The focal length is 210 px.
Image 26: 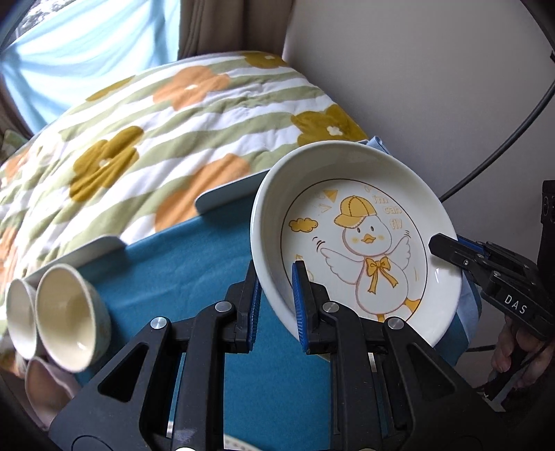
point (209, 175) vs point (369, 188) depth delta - 297 mm.
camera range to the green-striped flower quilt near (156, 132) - 510 mm.
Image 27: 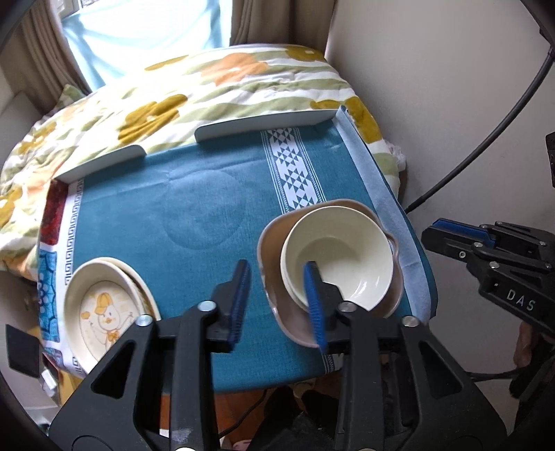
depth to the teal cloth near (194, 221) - 286 mm.
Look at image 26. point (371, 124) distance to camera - 703 mm.
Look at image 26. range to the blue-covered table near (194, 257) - 215 mm.
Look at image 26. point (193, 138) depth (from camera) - 503 mm.
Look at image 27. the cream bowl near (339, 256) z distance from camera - 170 mm.
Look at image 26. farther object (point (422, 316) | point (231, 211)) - Point (231, 211).
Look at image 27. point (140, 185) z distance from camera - 308 mm.
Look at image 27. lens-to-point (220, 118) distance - 616 mm.
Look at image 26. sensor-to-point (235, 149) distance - 517 mm.
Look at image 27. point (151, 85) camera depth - 711 mm.
